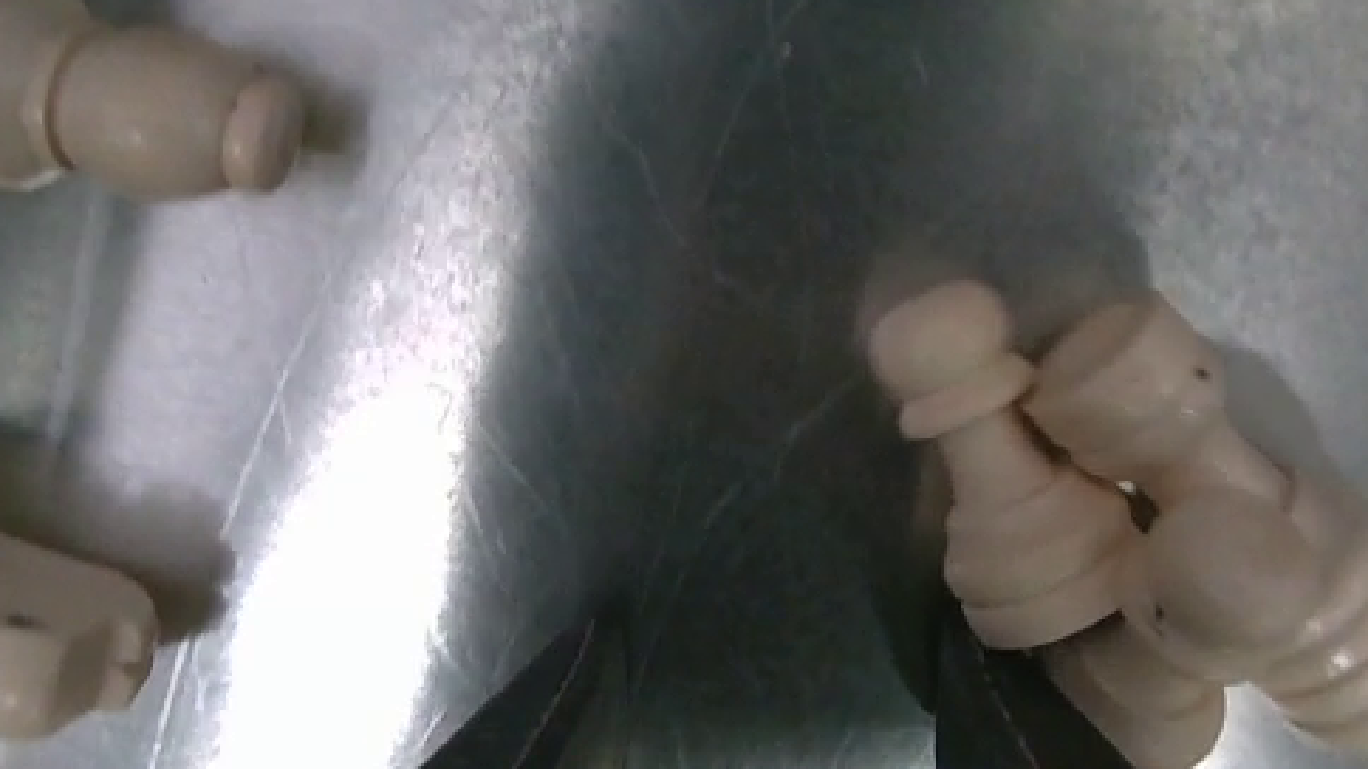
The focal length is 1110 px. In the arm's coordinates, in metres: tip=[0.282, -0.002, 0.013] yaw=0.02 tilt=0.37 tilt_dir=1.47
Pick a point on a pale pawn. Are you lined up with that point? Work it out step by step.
Pale pawn: at (1035, 535)
Going straight down, the gripper lands at: (783, 679)
Error right in the picture: about 0.018 m
Error up in the picture: about 0.017 m
Picture right, in the arm's axes = (cos(yaw), sin(yaw)) = (cos(0.02), sin(0.02)) = (1.000, 0.020)
Picture up, in the arm's axes = (-sin(yaw), cos(yaw)) = (-0.020, 1.000)
Move = error right * picture right + error up * picture up = 0.018 * (1.000, 0.020) + 0.017 * (-0.020, 1.000) = (0.018, 0.017) m
New position = tip + move = (0.282, -0.002) + (0.018, 0.017) = (0.300, 0.015) m
Distance to move = sqrt(0.018^2 + 0.017^2) = 0.025 m
Lined up (within 0.02 m)? 0.025 >= 0.02, so no
